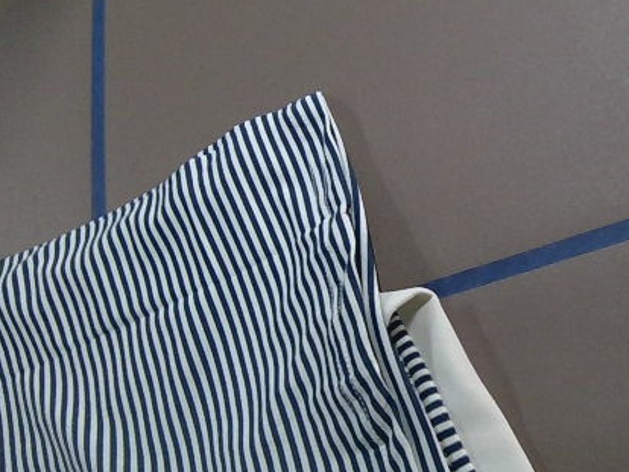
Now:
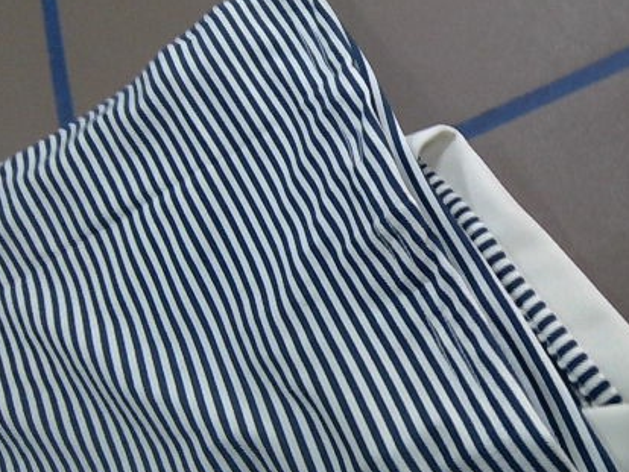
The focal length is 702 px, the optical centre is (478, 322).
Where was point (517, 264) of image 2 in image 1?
[465, 442]
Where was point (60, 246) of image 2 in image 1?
[75, 341]
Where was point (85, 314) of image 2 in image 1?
[88, 411]
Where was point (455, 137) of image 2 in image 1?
[430, 299]
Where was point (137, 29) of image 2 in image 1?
[169, 130]
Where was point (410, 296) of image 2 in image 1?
[365, 456]
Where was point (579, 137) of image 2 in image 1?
[548, 313]
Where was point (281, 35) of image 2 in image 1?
[289, 165]
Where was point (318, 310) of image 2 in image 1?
[283, 450]
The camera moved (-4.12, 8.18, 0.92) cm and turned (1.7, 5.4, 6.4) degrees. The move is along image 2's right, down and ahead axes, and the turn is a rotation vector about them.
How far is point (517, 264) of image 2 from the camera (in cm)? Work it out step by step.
Same point in image 1: (465, 442)
Lens distortion: small
With the camera's turn undone = (465, 442) rotated by (-1.7, -5.4, -6.4) degrees = (413, 469)
Shift in y = 469 - 264 = 205 px
Pixels from centre = 469 - 322 = 147 px
Depth = (focal length × move down - pixels from centre × move ahead) / shift = (702 × 8.18 - 147 × 0.92) / 205 = (5742.36 - 135.24) / 205 = 5607.12 / 205 = 27.4 cm
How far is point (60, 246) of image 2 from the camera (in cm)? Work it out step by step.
Same point in image 1: (75, 341)
Lens distortion: small
With the camera's turn undone = (75, 341) rotated by (-1.7, -5.4, -6.4) degrees = (-13, 415)
Shift in y = 415 - 246 = 169 px
Pixels from centre = 415 - 322 = 93 px
Depth = (focal length × move down - pixels from centre × move ahead) / shift = (702 × 8.18 - 93 × 0.92) / 169 = (5742.36 - 85.56) / 169 = 5656.8 / 169 = 33.5 cm
